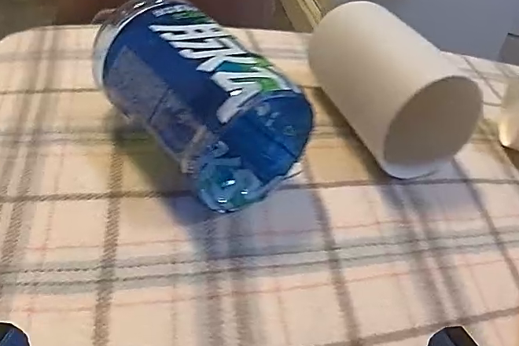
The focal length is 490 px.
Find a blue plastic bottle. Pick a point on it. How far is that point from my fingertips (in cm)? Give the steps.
Where the fingertips would meet: at (226, 317), depth: about 13.1 cm
Blue plastic bottle: at (225, 112), depth: about 18.3 cm
Ahead = object depth - fingertip depth = 18.3 - 13.1 = 5.2 cm
Right of the fingertips: about 0.0 cm
Down from the fingertips: about -6.5 cm
Total distance = sqrt(ahead^2 + right^2 + down^2) = sqrt(5.2^2 + 0.0^2 + (-6.5)^2) = 8.3 cm
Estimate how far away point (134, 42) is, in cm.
22.0
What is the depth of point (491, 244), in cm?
23.6
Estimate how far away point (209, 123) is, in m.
0.186
